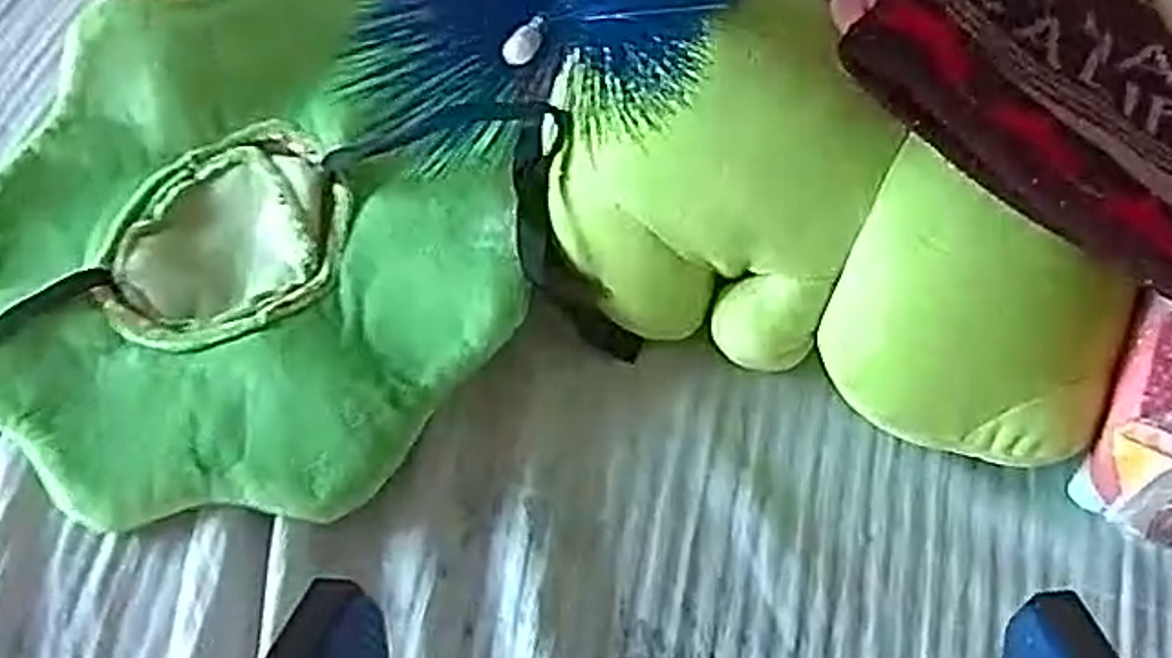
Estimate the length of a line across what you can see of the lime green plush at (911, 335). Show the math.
True size ≈ 15.7 cm
Endpoints: (668, 114), (1049, 461)
Size in pixels = √((1049 − 668)² + (461 − 114)²) = 515 px
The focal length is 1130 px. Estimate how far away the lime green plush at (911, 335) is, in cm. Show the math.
Distance from the camera = focal length × true size ÷ size in pixels = 1130 × 15.7 ÷ 515 = 34.4 cm
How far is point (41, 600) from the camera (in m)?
0.306
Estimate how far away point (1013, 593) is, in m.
0.334
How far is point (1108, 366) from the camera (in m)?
0.324
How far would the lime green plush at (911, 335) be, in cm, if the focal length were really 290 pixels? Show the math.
Distance from the camera = focal length × true size ÷ size in pixels = 290 × 15.7 ÷ 515 = 8.8 cm
